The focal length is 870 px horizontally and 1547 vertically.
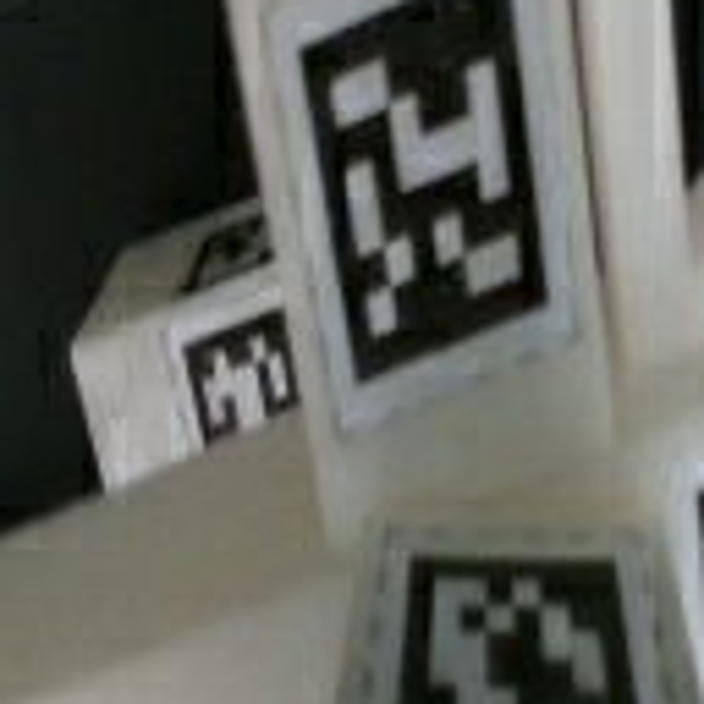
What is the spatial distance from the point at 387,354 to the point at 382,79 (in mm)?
17

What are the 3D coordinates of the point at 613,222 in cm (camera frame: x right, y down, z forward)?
(2.9, -0.8, 9.5)

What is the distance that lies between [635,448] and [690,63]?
0.312 ft

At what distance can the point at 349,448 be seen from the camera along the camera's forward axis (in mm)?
97

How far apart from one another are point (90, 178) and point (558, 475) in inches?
5.29

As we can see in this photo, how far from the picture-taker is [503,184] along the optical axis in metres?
0.090

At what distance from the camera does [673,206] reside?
94 millimetres

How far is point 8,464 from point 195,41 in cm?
7.3

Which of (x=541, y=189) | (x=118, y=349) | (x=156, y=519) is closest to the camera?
(x=541, y=189)

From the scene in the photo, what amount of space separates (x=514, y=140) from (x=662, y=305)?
0.022m

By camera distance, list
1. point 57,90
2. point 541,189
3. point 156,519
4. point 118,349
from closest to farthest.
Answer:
point 541,189 → point 156,519 → point 118,349 → point 57,90

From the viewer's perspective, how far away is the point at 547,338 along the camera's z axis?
0.093m

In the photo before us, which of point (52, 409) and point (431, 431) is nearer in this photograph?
point (431, 431)

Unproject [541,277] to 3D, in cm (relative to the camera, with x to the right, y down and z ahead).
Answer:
(2.0, -0.5, 9.2)

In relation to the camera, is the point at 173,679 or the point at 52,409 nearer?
the point at 173,679

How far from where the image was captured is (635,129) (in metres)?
0.092

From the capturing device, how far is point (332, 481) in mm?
97

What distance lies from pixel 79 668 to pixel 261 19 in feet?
0.160

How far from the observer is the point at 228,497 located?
0.116 m

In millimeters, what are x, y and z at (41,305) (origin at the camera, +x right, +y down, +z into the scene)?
(-68, -6, 201)

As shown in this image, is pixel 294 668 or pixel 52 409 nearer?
pixel 294 668

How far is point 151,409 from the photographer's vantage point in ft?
0.540

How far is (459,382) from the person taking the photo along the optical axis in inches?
3.73
